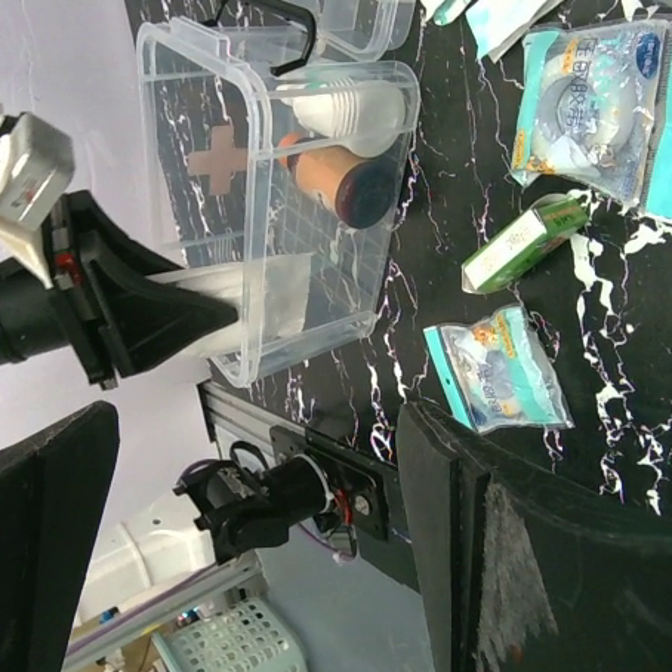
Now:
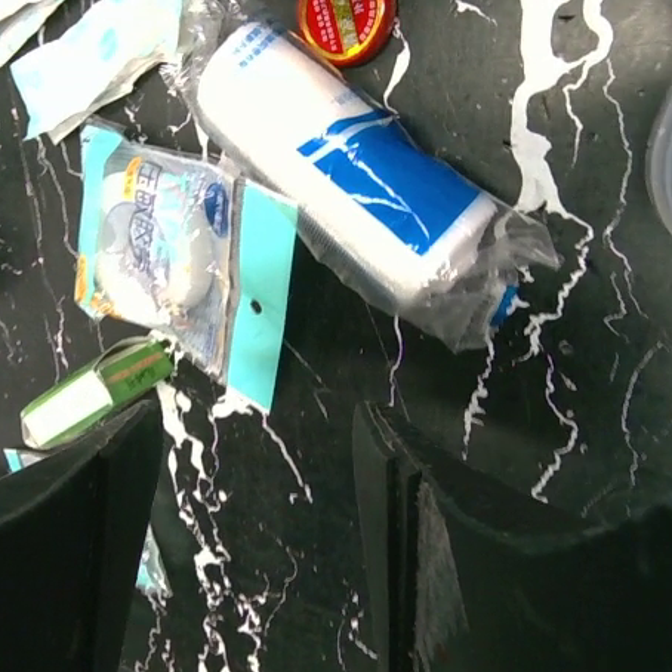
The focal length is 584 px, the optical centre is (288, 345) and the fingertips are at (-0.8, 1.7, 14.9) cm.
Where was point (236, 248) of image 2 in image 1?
[664, 81]
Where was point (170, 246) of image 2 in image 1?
[602, 98]
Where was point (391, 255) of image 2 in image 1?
out of view
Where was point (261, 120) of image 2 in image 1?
out of view
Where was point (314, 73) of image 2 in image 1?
out of view
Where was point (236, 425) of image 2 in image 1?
[648, 256]
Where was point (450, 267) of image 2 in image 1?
out of view
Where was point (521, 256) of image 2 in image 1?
out of view
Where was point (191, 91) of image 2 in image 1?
out of view
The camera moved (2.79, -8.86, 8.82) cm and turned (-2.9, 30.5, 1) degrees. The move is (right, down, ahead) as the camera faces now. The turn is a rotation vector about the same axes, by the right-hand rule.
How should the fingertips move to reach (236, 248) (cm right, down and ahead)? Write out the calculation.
Match in image 1: (664, 81)
Lens distortion: small
With the camera's turn undone = (664, 81) rotated by (2.9, -30.5, -1) degrees = (311, 87)
Shift in y = 87 - 248 = -161 px
Pixels from centre = 87 - 345 = -258 px
Depth = (focal length * move down - pixels from centre * move ahead) / shift = (584 * (-8.86) - (-258) * 8.82) / (-161) = (-5174.24 - (-2275.56)) / (-161) = -2898.68 / (-161) = 18.0 cm
Right of the camera = (x - centre x) * depth / focal length = (236 - 288) * 18.0 / 584 = -1.6 cm
Down from the camera = (y - centre y) * depth / focal length = (248 - 345) * 18.0 / 584 = -3.0 cm
Offset = (right, down, depth) - fingertips = (-1.6, -3.0, 18.0) - (-0.8, 1.7, 14.9) = (-0.8, -4.7, 3.1) cm
Would closing now pinch that exact spot? no
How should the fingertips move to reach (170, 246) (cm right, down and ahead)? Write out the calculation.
Match in image 1: (602, 98)
Lens distortion: small
With the camera's turn undone = (602, 98) rotated by (2.9, -30.5, -1) degrees = (264, 92)
Shift in y = 92 - 246 = -154 px
Pixels from centre = 92 - 345 = -253 px
Depth = (focal length * move down - pixels from centre * move ahead) / shift = (584 * (-8.86) - (-253) * 8.82) / (-154) = (-5174.24 - (-2231.46)) / (-154) = -2942.78 / (-154) = 19.1 cm
Right of the camera = (x - centre x) * depth / focal length = (170 - 288) * 19.1 / 584 = -3.9 cm
Down from the camera = (y - centre y) * depth / focal length = (246 - 345) * 19.1 / 584 = -3.2 cm
Offset = (right, down, depth) - fingertips = (-3.9, -3.2, 19.1) - (-0.8, 1.7, 14.9) = (-3.1, -4.9, 4.2) cm
Would closing now pinch that exact spot? no
